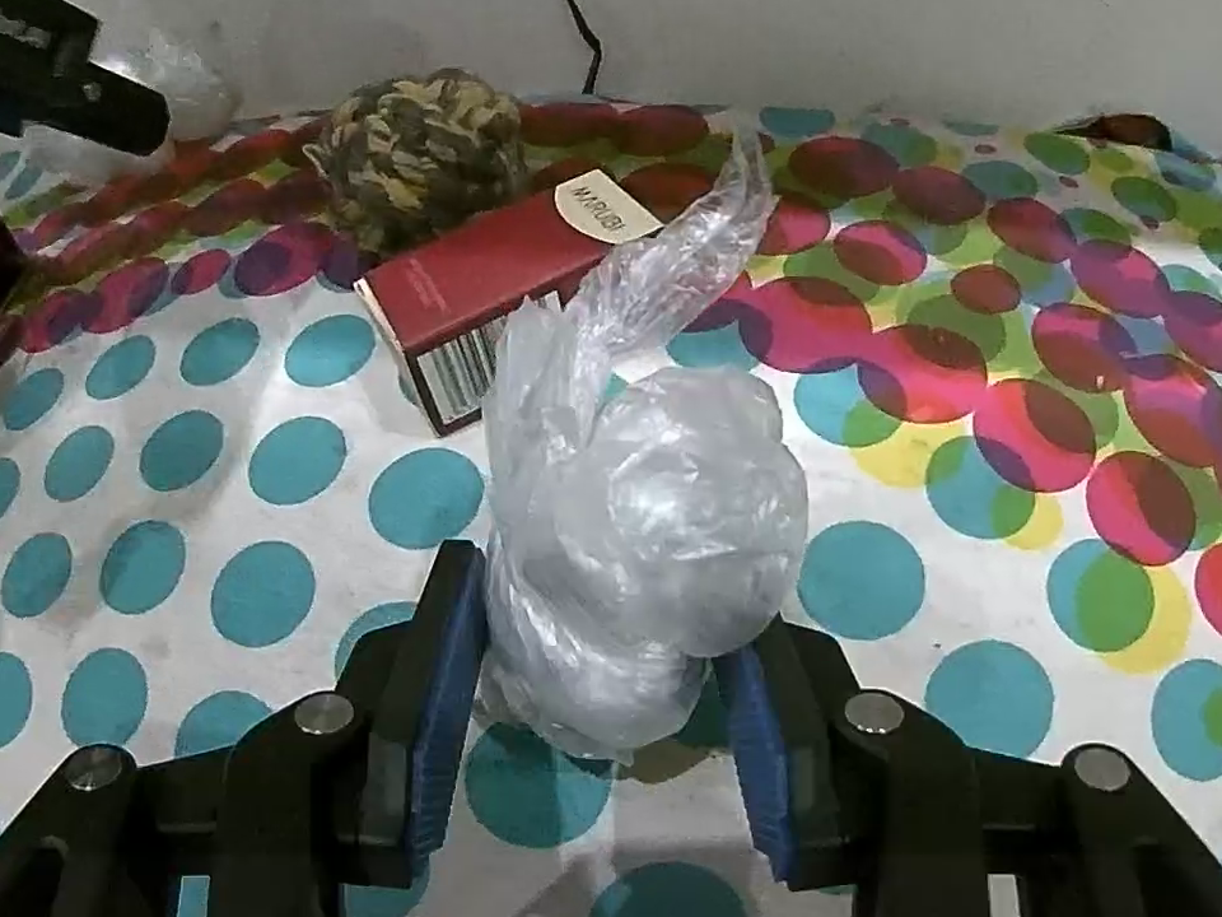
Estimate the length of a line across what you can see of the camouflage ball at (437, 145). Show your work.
True span ≈ 5.3 cm
Opposite edges: (327, 194), (519, 109)
Span in pixels = √((519 − 327)² + (194 − 109)²) = 210 px
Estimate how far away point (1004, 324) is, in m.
0.174
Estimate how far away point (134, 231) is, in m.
0.247
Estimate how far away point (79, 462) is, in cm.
17.7
